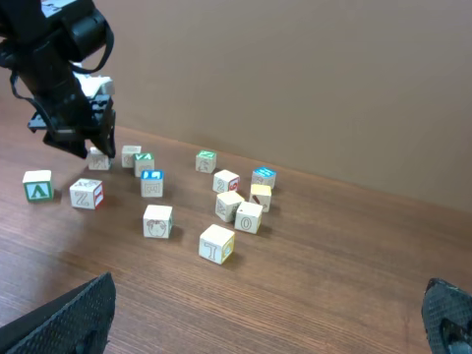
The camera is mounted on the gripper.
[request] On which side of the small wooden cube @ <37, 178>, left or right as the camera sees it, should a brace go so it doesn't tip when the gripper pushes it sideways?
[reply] left
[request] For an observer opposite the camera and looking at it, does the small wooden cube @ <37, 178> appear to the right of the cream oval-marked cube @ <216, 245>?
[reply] yes
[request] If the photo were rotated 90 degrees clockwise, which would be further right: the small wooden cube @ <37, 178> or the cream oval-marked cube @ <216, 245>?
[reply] the small wooden cube
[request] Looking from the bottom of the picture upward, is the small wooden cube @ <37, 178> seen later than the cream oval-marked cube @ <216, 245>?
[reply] yes
